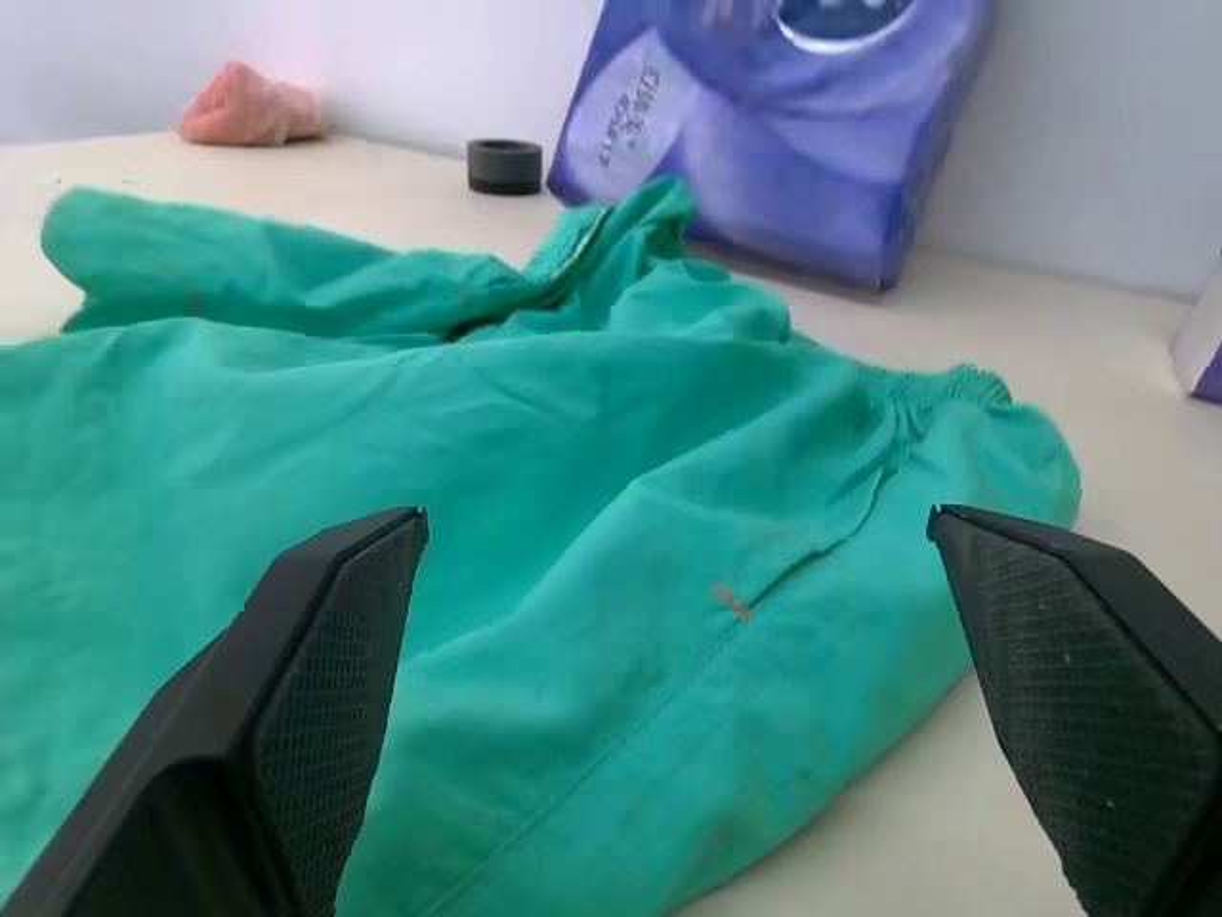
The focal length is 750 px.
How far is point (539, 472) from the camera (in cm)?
21.3
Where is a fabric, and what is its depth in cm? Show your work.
Position in the image: (243, 109)
Edges: (191, 103), (319, 103)
Apparent size = 319 - 191 = 128 px
Actual size: about 11.6 cm
Depth = focal length * actual size / apparent size = 750 * 11.6 / 128 = 68.0 cm
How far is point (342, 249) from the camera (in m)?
0.323
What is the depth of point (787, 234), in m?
0.442
